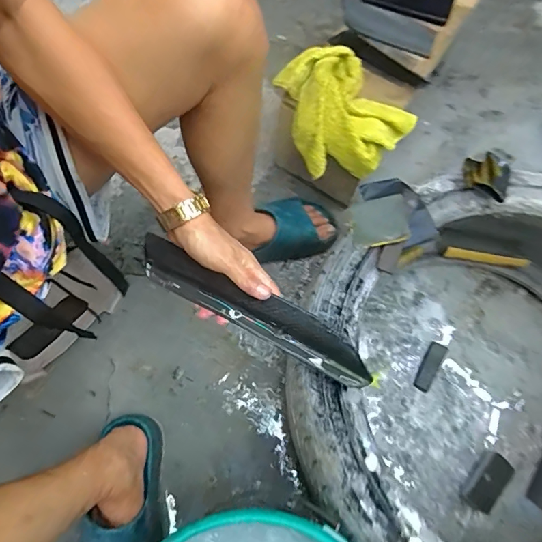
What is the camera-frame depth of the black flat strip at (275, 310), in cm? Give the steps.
Opposite edges: (143, 249), (369, 372)
Physical span parallel to the image plane ≈ 28.3 cm
Span in the image = √((369 − 143)² + (372 − 249)²) = 257 px
Focal length ≈ 420 px
Depth = focal length × physical span ÷ span in the image = 420 × 28.3 ÷ 257 = 46.2 cm
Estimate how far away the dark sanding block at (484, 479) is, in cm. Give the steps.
Opposite edges: (503, 456), (470, 507)
Physical span parallel to the image plane ≈ 9.3 cm
Span in the image = √((503 − 470)² + (507 − 456)²) = 61 px
Depth = focal length × physical span ÷ span in the image = 420 × 9.3 ÷ 61 = 64.0 cm
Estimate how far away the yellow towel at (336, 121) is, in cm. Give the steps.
Opposite edges: (283, 67), (378, 166)
Physical span parallel to the image plane ≈ 22.2 cm
Span in the image = √((378 − 283)² + (166 − 67)²) = 137 px
Depth = focal length × physical span ÷ span in the image = 420 × 22.2 ÷ 137 = 68.1 cm
